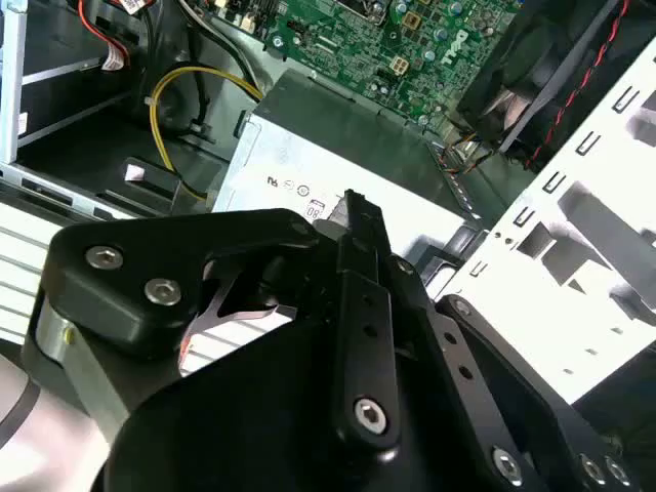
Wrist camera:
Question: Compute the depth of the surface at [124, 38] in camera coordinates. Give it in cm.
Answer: 32

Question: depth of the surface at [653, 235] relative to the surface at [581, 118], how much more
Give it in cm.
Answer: 20

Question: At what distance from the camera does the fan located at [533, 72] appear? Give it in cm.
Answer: 21

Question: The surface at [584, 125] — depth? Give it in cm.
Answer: 18

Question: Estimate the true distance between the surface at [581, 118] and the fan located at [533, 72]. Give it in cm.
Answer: 4

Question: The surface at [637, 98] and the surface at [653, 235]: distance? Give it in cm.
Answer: 29

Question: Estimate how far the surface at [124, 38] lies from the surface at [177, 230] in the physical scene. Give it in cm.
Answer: 30

